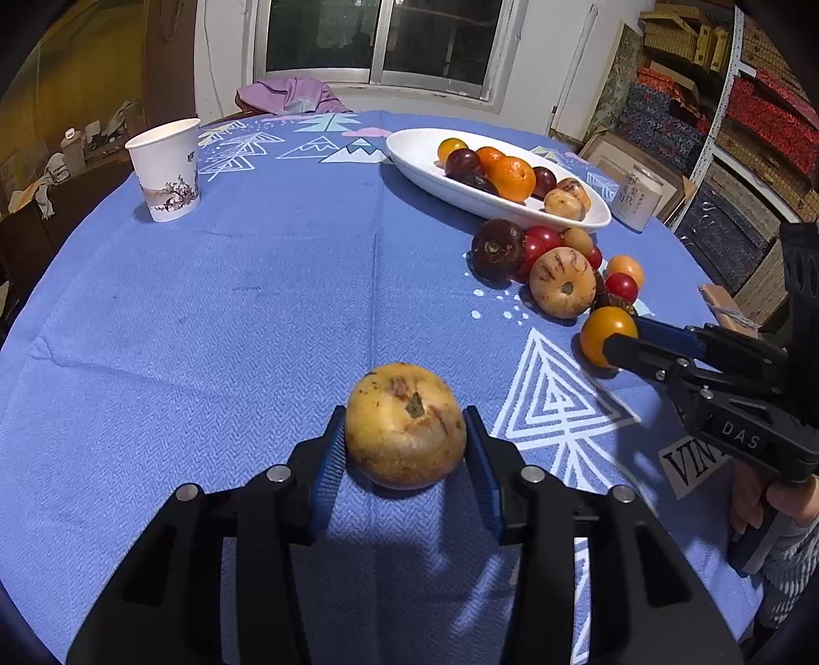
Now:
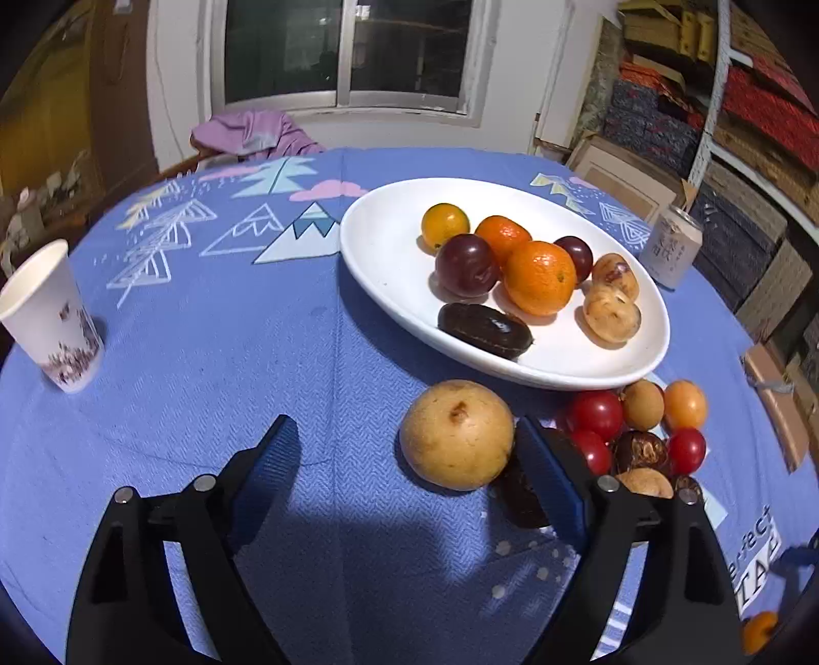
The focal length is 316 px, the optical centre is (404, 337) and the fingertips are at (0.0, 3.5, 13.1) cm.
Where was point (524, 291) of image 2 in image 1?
[499, 180]
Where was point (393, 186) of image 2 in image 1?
[420, 128]
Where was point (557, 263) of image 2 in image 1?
[520, 166]
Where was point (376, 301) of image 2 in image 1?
[405, 172]
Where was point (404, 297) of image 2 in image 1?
[423, 169]
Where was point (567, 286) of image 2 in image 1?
[527, 180]
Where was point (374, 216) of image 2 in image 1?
[405, 143]
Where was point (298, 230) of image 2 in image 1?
[350, 150]
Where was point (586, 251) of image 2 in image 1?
[551, 176]
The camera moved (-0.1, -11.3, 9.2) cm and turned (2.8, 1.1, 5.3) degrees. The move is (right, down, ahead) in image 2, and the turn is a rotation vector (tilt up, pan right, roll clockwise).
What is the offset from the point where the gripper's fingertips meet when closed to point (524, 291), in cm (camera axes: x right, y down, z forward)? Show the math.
Match in image 1: (499, 180)
Lens distortion: too large to triangulate
Depth by eye ≈ 17.3 cm
Right of the camera ≈ 6.9 cm
Down from the camera ≈ -2.7 cm
From the fingertips = (right, down, depth) - fingertips = (6.9, -2.7, 17.3) - (0.0, 3.5, 13.1) = (6.9, -6.2, 4.2) cm
Between the fingers? no
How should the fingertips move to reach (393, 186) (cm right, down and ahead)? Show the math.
Match in image 1: (420, 128)
Lens distortion: too large to triangulate
Depth by eye ≈ 25.6 cm
Right of the camera ≈ -1.0 cm
Down from the camera ≈ -13.4 cm
From the fingertips = (right, down, depth) - fingertips = (-1.0, -13.4, 25.6) - (0.0, 3.5, 13.1) = (-1.0, -16.9, 12.5) cm
Between the fingers? no
